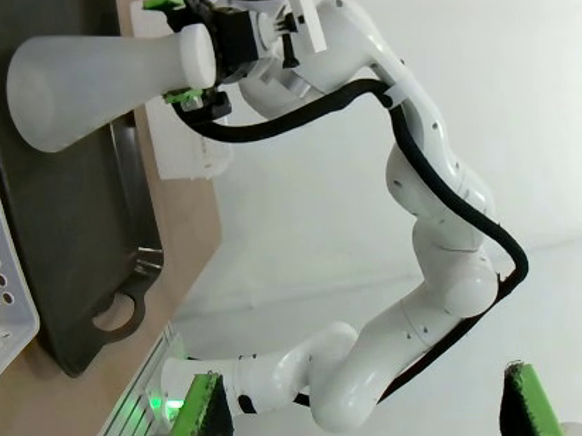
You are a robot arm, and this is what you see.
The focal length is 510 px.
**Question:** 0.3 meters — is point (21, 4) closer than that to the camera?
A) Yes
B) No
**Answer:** B) No

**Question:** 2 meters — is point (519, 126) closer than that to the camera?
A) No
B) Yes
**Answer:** B) Yes

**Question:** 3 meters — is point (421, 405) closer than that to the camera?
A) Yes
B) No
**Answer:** A) Yes

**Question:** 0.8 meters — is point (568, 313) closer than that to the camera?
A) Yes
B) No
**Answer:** B) No

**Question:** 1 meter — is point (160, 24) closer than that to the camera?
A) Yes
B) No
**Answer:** A) Yes

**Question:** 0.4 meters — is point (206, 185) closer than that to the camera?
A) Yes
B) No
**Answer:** B) No

